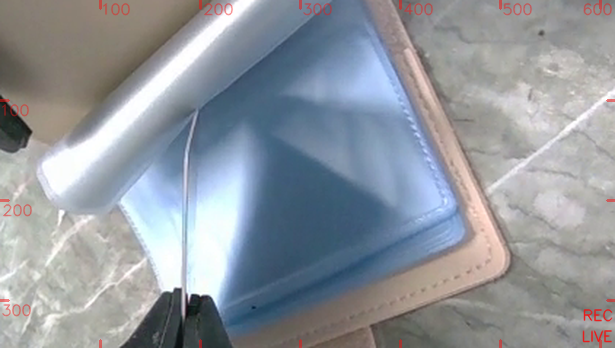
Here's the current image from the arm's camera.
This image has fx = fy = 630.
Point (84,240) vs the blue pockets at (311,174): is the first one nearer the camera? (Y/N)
N
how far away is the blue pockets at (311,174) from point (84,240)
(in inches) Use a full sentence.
The blue pockets at (311,174) lies at a distance from point (84,240) of about 4.5 in.
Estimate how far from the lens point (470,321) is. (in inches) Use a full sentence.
The distance between the lens and point (470,321) is 6.1 in.
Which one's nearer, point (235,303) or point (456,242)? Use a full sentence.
When point (235,303) and point (456,242) are compared by distance to the camera, the closer is point (456,242).
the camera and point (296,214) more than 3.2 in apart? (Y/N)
Y
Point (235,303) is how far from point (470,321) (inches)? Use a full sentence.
Measured in 3D, the distance from point (470,321) to point (235,303) is 2.6 in.
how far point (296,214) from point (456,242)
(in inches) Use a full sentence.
Point (456,242) lies at a distance from point (296,214) of about 1.7 in.
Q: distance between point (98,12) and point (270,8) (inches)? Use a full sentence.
Between point (98,12) and point (270,8), the distance is 1.6 in.
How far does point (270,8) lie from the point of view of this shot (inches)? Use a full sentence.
Looking through the camera, point (270,8) is about 5.7 in away.
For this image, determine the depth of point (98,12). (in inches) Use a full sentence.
In this image, the depth of point (98,12) is roughly 5.7 in.
